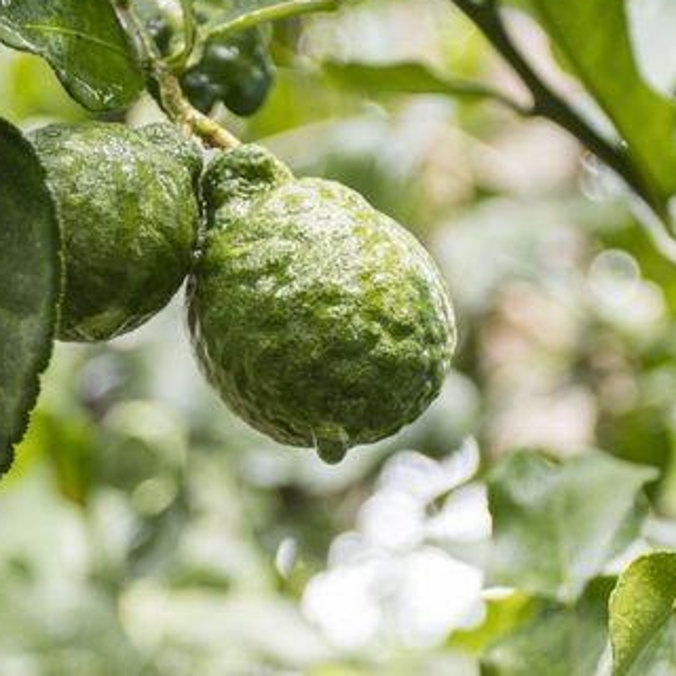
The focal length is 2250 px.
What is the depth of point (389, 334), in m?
0.428
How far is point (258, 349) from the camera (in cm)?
42.6
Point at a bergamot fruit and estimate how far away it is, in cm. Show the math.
Position in the image: (315, 307)
Endpoints: (214, 163), (396, 429)
Span in the image = √((396 - 214)² + (429 - 163)²) = 322 px
Real span ≈ 6.2 cm
Distance = focal length × real span / span in the image = 2250 × 6.2 / 322 = 43.3 cm
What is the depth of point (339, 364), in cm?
42.4
